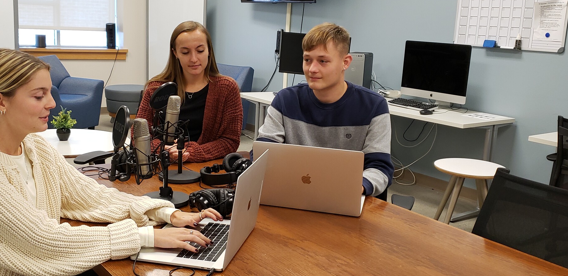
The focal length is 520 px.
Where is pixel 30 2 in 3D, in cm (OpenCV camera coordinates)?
(-297, -158, 590)

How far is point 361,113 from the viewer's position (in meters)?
1.96

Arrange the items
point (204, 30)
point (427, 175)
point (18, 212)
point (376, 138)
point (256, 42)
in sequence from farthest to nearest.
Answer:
point (256, 42) > point (427, 175) > point (204, 30) > point (376, 138) > point (18, 212)

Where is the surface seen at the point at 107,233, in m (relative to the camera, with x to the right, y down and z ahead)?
(-0.43, 0.23, 1.24)

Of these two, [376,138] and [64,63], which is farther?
[64,63]

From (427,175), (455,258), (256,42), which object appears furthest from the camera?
(256,42)

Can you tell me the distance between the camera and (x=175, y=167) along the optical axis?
2008mm

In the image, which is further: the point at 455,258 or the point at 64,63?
the point at 64,63

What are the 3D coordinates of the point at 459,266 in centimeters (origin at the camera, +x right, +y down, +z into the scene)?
(43, 32, 130)

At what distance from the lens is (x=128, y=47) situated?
6.60m

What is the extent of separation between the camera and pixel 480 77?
3.90 metres

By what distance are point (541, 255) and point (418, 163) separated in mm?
2892

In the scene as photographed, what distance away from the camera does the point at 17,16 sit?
205 inches

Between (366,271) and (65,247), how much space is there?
71 centimetres

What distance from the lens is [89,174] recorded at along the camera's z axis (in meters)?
1.89

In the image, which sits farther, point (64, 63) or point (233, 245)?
point (64, 63)

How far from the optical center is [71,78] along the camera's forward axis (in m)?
5.53

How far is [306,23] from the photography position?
5.15 meters

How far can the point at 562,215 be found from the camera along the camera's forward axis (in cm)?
146

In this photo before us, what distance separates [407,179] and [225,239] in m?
3.33

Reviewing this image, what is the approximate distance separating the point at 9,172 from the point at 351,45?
12.7ft

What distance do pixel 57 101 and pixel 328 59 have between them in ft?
12.1

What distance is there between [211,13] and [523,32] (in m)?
4.06
